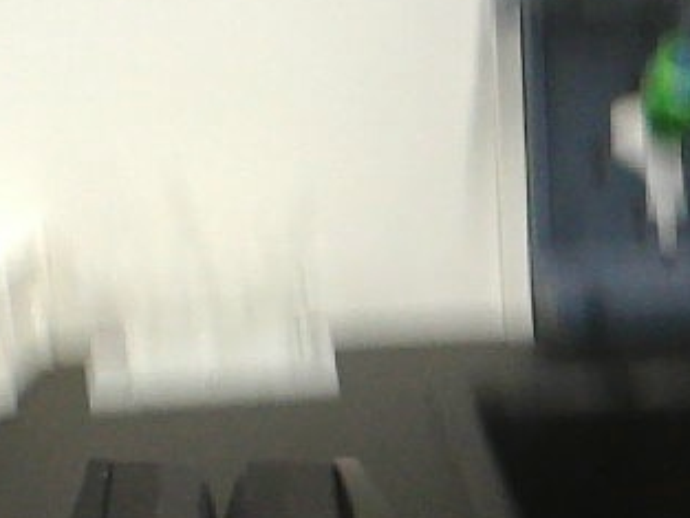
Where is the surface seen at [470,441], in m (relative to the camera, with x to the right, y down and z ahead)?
(0.088, 0.131, 0.804)

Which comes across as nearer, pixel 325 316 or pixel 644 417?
pixel 644 417

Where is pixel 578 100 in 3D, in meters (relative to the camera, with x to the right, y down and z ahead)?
(0.208, -0.144, 1.026)

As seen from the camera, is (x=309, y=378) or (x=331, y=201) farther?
(x=331, y=201)

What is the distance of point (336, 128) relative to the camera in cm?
105.1

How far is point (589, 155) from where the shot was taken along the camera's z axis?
1.039 m

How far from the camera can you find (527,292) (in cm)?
107.3

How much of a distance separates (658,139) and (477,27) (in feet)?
1.114

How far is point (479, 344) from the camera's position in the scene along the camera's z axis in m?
1.048

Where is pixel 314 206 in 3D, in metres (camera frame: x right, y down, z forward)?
(-0.030, -0.052, 1.066)

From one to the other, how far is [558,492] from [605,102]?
0.356m

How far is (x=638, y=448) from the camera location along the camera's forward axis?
2.916 ft

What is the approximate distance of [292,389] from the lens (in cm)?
93.8

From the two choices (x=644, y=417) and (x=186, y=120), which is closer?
(x=644, y=417)

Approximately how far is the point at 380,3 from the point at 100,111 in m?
0.284

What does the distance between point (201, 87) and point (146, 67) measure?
5.6 cm

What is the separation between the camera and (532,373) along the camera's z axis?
3.126 feet

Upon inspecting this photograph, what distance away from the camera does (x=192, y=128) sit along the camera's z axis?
3.435ft

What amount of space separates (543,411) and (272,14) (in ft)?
1.432

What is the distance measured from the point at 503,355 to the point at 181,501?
91.5 cm

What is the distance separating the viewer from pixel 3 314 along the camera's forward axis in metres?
0.921
